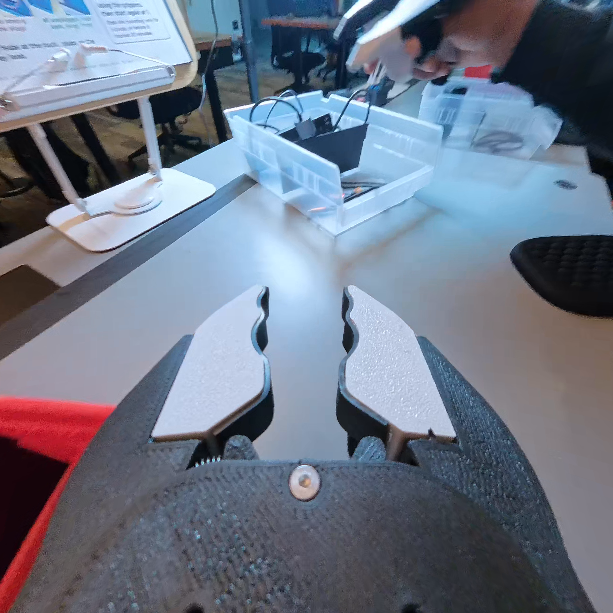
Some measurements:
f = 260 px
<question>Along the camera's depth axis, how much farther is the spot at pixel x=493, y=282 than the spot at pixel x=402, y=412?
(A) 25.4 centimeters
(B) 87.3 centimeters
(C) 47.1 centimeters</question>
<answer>A</answer>
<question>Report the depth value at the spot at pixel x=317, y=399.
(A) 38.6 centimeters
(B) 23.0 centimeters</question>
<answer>B</answer>
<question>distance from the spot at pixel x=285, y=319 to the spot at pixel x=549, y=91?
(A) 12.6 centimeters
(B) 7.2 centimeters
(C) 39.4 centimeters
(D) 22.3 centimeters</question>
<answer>C</answer>
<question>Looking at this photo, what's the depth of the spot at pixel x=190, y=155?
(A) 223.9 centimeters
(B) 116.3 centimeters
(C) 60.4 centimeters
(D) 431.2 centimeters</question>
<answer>A</answer>
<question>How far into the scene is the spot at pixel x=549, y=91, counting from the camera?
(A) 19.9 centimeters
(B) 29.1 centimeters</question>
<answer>B</answer>
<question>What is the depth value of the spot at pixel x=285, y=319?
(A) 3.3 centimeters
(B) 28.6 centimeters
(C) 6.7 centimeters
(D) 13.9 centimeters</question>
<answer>B</answer>
